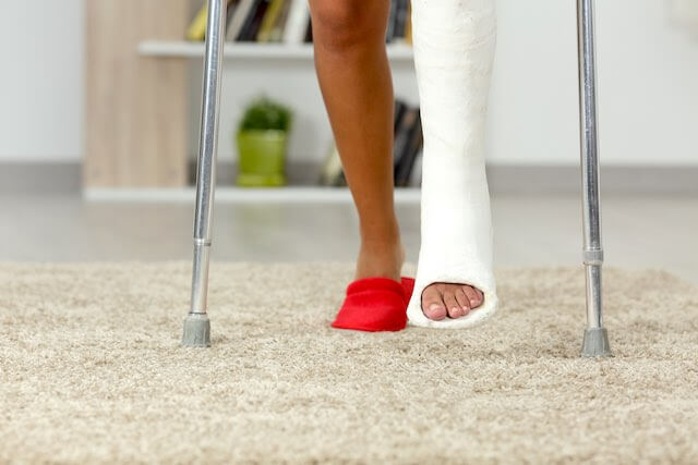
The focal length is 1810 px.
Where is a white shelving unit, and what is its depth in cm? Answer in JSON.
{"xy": [230, 191], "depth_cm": 456.7}
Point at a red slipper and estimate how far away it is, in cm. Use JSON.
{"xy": [375, 305], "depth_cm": 279.3}
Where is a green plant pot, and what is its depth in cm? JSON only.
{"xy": [261, 158], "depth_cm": 463.9}
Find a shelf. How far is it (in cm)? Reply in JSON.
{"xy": [240, 196], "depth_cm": 454.5}
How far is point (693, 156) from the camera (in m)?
4.898
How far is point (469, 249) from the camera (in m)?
2.629
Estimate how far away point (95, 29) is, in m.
4.547
